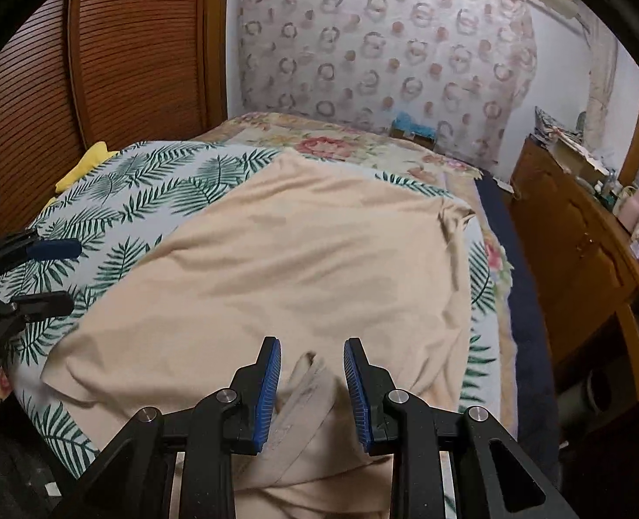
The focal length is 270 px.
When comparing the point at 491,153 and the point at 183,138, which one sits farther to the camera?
the point at 491,153

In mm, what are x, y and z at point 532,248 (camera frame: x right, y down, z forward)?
(1290, -94, 1258)

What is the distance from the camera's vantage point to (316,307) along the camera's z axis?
0.163 meters

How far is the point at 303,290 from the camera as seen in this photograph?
0.566 ft

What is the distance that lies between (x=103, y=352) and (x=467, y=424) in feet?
0.582

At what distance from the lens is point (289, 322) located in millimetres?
153

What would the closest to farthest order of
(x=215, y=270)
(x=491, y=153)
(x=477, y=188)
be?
(x=215, y=270)
(x=477, y=188)
(x=491, y=153)

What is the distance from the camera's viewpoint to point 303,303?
164mm

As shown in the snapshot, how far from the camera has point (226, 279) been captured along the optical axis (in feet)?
0.563

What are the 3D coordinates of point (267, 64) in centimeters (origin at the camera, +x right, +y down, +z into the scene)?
(-38.6, -152.5, 166.8)

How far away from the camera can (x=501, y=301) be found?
0.542m

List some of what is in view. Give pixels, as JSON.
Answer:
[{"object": "bed", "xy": [148, 198]}]

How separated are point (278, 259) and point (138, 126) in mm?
1058

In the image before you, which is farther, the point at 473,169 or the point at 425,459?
the point at 473,169

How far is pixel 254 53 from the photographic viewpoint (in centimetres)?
161.9

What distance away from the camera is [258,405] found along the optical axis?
7.2 centimetres

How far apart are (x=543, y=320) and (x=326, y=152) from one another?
996 millimetres

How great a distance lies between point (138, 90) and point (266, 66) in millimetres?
1317
